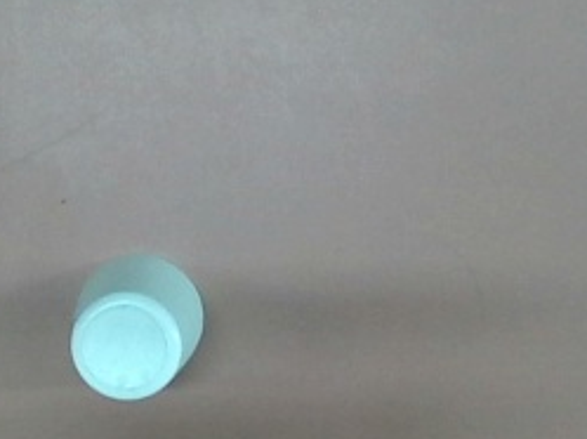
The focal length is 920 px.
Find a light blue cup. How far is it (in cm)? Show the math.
Location: (137, 326)
Edge pixels: (78, 299), (190, 355)
Size in pixels = sqrt((190 - 78)^2 + (355 - 299)^2) = 125 px
Real size: about 6.5 cm
Depth = focal length * real size / size in pixels = 920 * 6.5 / 125 = 47.8 cm
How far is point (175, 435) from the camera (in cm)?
55.4
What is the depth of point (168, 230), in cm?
53.8
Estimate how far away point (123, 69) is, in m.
0.527
